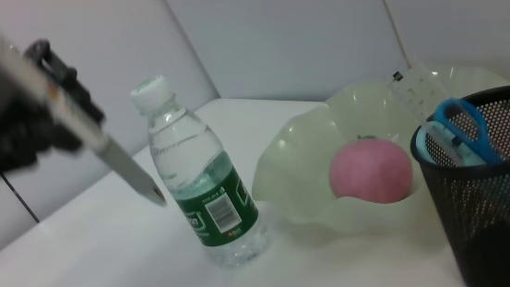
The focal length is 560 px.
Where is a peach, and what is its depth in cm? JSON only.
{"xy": [369, 172], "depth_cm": 43.2}
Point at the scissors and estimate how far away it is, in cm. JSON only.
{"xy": [466, 125], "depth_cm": 33.7}
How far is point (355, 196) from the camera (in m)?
0.441
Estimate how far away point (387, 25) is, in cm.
57.7
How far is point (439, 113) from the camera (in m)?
0.327
